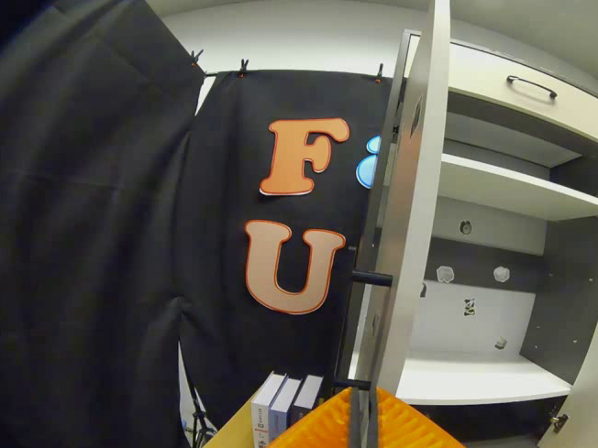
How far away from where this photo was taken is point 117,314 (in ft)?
2.42

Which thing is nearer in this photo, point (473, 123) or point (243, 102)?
point (473, 123)

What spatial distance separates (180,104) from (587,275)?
1295 millimetres

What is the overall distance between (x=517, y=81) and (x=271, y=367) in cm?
109.0

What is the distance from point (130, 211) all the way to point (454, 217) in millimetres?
884

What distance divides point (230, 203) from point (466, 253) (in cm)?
72.2

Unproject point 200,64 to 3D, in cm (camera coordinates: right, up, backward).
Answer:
(-49.4, 81.5, -110.4)

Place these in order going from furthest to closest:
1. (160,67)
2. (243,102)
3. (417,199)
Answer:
1. (243,102)
2. (160,67)
3. (417,199)

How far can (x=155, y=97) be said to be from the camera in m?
0.80

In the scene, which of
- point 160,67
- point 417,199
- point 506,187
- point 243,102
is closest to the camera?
point 417,199

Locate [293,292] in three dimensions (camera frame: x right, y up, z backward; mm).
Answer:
(-23, -232, -860)

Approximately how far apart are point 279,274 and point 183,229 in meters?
0.38

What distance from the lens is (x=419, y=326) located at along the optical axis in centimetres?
59.8

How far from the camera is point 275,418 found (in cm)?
39.9

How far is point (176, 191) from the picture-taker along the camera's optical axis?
972mm

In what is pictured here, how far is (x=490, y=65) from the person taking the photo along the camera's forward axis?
14.58 inches

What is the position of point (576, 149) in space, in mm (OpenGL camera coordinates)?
(528, 190, -368)

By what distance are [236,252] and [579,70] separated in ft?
6.77

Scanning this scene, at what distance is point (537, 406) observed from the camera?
338 mm

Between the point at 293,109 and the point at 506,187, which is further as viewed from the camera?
the point at 293,109

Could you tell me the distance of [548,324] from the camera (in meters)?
0.44

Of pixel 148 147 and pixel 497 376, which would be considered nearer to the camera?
pixel 497 376

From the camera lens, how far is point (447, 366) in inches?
18.88
